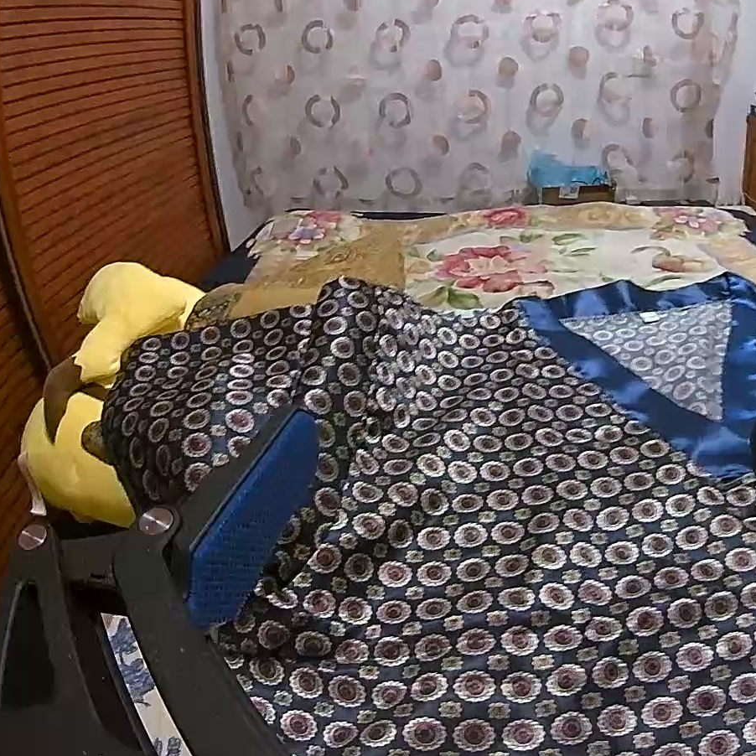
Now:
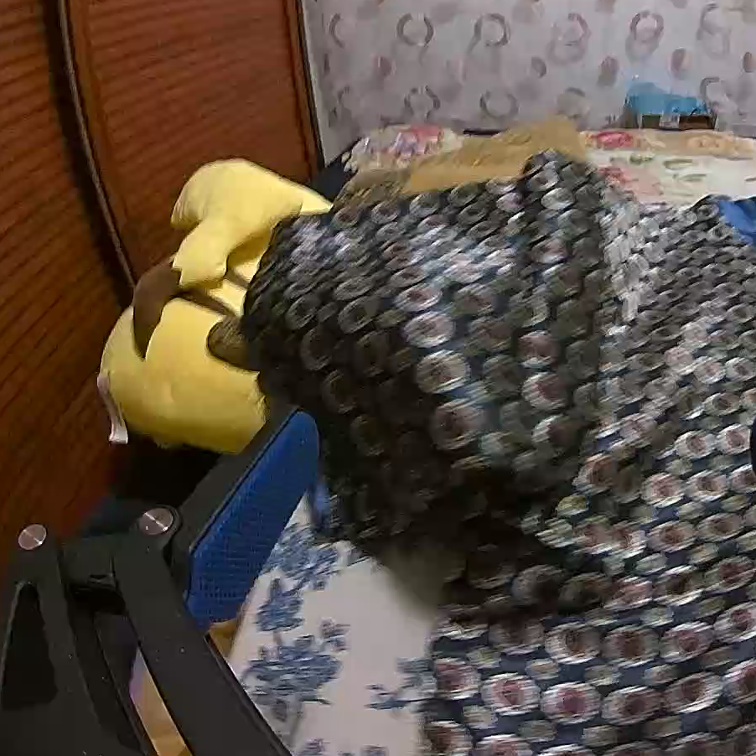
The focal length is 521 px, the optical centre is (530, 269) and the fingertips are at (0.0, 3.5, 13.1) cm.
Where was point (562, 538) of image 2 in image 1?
[285, 603]
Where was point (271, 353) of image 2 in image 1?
[116, 452]
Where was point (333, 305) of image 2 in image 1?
[147, 421]
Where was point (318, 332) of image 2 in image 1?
[137, 440]
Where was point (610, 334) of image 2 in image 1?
[368, 443]
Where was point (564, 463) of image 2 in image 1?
[297, 547]
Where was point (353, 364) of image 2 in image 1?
[157, 466]
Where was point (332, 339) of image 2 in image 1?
[144, 447]
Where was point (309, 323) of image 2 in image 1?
[133, 433]
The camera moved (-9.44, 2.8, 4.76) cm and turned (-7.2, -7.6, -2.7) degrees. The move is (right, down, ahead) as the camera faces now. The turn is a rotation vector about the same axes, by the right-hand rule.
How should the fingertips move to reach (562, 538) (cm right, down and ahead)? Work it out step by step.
Same point in image 1: (285, 603)
Lens distortion: too large to triangulate
Depth ≈ 15.1 cm
Right of the camera ≈ 1.0 cm
Down from the camera ≈ 8.6 cm
Offset = (right, down, depth) − fingertips = (1.0, 8.6, 15.1) − (0.0, 3.5, 13.1) = (1.0, 5.1, 2.0) cm
Would the fingertips close on that exact spot? no
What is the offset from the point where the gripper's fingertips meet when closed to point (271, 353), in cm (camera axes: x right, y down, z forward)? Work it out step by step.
Same point in image 1: (116, 452)
Lens distortion: too large to triangulate
Depth ≈ 19.6 cm
Right of the camera ≈ -10.8 cm
Down from the camera ≈ 3.5 cm
Offset = (right, down, depth) − fingertips = (-10.8, 3.5, 19.6) − (0.0, 3.5, 13.1) = (-10.8, 0.0, 6.5) cm
Would the fingertips close on that exact spot? no
